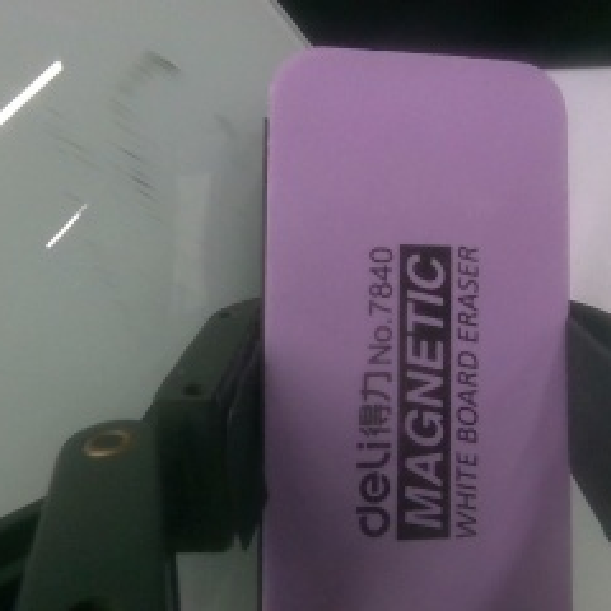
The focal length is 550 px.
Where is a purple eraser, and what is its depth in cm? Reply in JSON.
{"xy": [416, 278], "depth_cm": 8.9}
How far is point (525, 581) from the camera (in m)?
0.086
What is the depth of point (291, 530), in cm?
8.4
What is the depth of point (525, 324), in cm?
9.0
